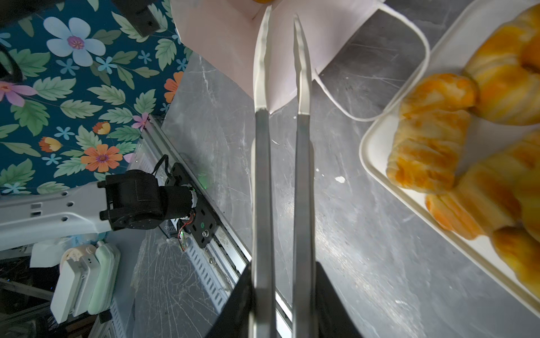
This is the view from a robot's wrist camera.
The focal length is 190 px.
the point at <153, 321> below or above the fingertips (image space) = below
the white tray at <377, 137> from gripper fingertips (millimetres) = 209
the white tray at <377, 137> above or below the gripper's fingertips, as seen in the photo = above
